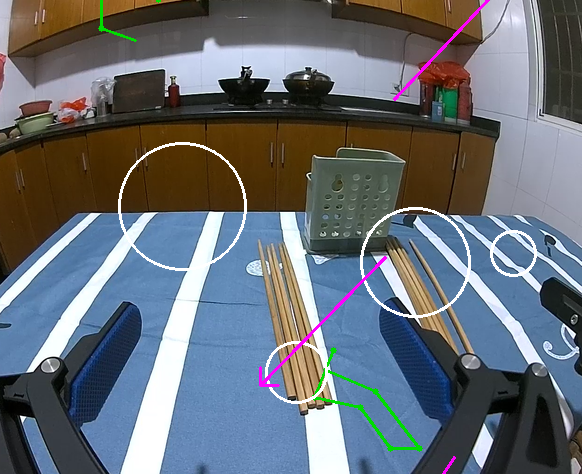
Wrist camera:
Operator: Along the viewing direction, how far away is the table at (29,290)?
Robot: 0.263 m.
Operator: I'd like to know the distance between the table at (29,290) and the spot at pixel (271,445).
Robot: It comes to 0.358 m.
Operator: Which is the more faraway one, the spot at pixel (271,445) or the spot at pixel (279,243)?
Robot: The spot at pixel (279,243) lies farther out.
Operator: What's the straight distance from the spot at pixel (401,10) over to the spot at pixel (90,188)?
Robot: About 2.296 m apart.
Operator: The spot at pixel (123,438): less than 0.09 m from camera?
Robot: no
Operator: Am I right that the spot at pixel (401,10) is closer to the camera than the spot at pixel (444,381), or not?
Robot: no
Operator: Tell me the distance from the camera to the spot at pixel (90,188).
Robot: The spot at pixel (90,188) sits about 1.441 m away.
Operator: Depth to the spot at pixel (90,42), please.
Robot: 1.436 m, roughly.
